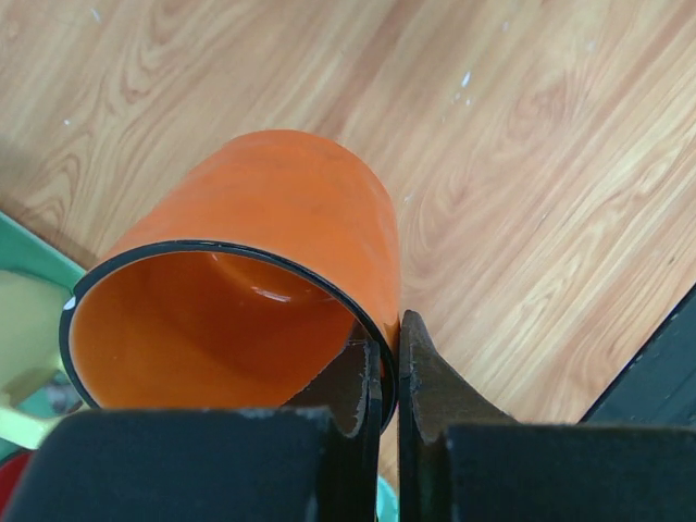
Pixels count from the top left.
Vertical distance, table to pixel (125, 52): 0.00m
